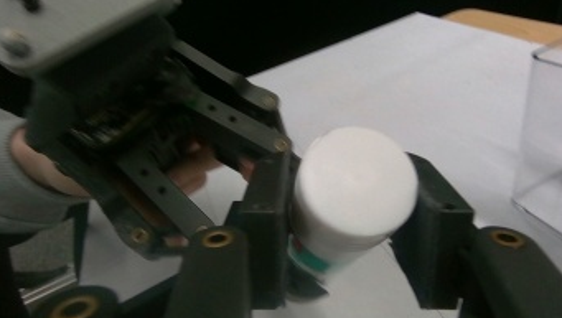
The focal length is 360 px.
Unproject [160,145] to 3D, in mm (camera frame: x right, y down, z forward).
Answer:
(-50, -6, 154)

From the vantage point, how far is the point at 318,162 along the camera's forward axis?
0.269 feet

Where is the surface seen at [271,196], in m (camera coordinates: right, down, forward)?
(-0.002, 0.008, 0.080)

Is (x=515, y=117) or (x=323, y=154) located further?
(x=515, y=117)

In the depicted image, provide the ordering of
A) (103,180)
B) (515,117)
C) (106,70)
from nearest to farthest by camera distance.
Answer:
(106,70) → (103,180) → (515,117)

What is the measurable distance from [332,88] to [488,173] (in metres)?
0.22

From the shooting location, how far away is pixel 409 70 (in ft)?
1.36

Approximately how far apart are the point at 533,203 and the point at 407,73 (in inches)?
9.45

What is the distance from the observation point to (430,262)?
0.07m

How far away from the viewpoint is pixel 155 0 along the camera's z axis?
0.11 meters

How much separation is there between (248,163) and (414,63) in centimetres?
34.4

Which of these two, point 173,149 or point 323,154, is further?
point 173,149

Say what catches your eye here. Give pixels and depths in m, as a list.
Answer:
- white cap (355, 182): 0.080 m

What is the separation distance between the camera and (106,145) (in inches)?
5.29

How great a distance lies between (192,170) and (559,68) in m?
0.18

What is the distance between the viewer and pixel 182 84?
0.469 ft

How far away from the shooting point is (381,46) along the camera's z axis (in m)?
0.49

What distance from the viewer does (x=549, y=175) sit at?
188mm
